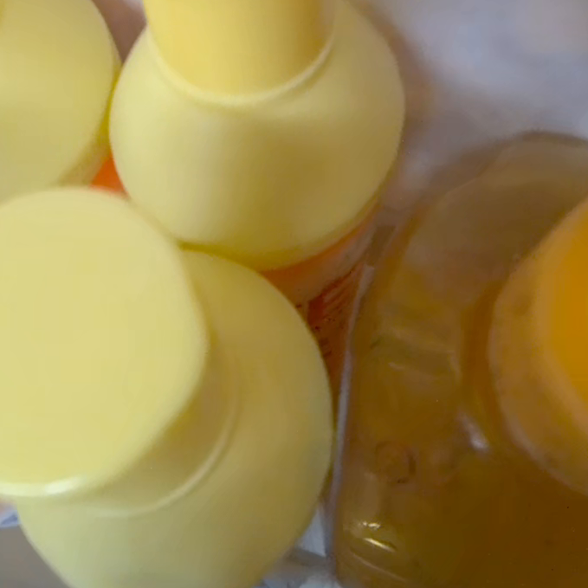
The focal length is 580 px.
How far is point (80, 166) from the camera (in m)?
0.108
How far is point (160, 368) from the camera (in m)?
0.050
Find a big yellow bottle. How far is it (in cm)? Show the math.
Position in the image: (259, 108)
Edge pixels: (117, 87), (400, 82)
Span in pixels = √((400 − 117)² + (87 − 82)²) = 283 px
True span ≈ 4.4 cm
Distance from the camera = focal length × true span ÷ span in pixels = 580 × 4.4 ÷ 283 = 9.0 cm
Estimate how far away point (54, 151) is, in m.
0.104
